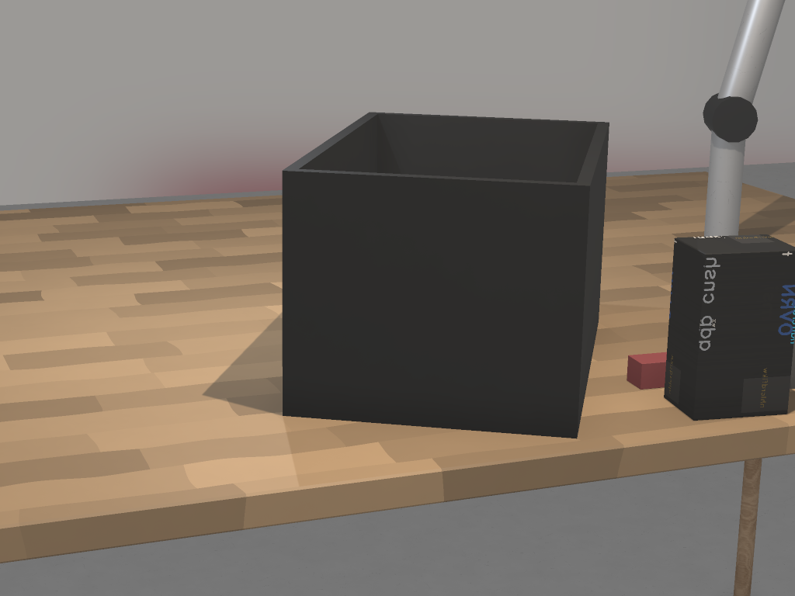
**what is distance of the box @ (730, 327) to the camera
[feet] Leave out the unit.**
4.3

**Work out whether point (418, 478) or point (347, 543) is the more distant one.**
point (347, 543)

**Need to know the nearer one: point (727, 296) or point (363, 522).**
point (727, 296)

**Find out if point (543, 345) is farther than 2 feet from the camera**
yes

